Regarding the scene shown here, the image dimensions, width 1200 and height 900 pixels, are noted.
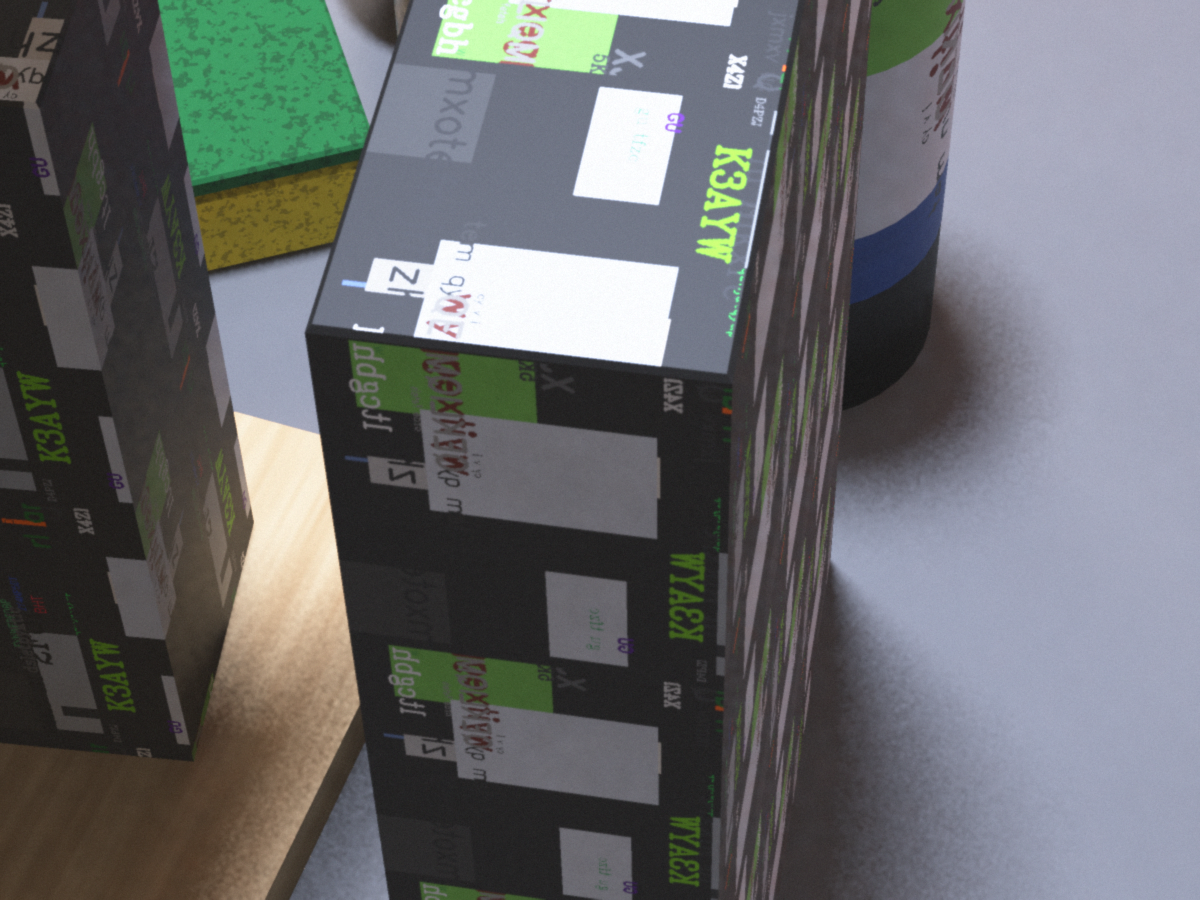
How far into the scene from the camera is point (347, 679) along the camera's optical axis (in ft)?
2.130

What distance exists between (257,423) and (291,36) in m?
0.117

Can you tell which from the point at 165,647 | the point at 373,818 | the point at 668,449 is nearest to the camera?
the point at 668,449

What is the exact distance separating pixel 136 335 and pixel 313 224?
195mm

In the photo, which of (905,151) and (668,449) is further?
(905,151)

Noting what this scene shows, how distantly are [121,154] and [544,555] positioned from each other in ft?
0.663

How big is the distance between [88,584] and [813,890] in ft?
0.565

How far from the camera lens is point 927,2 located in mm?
620

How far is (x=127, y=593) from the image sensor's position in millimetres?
587

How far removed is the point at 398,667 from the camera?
0.386m

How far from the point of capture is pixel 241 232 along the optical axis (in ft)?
2.428

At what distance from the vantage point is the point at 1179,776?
0.647m

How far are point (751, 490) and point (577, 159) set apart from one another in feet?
0.185

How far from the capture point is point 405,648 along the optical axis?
0.382 metres

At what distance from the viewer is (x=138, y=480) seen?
0.565 meters

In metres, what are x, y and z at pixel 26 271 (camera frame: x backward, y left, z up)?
(-0.512, 0.102, 0.032)

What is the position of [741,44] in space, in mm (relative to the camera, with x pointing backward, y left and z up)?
(-362, -18, 51)

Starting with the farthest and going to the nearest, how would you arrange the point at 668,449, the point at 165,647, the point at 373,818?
1. the point at 373,818
2. the point at 165,647
3. the point at 668,449

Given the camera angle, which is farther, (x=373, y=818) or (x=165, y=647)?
(x=373, y=818)

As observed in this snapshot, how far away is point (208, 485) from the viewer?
0.626m

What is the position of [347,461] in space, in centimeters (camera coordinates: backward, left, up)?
(-35.2, 3.1, -0.1)

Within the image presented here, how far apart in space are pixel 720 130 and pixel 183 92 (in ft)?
1.350

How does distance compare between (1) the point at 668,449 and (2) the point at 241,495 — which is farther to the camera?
(2) the point at 241,495
